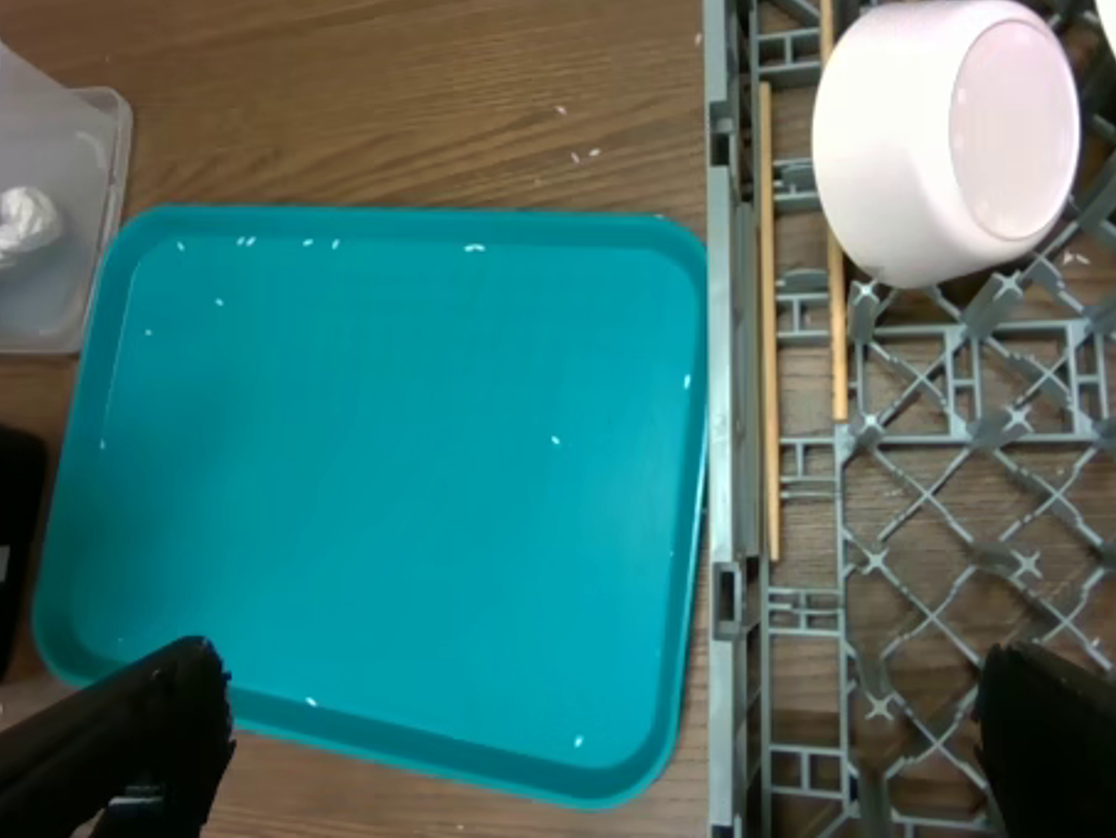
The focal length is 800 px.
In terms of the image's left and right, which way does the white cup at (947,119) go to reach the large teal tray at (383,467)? left
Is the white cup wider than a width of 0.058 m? yes
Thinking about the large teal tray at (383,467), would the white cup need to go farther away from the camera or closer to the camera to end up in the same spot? farther
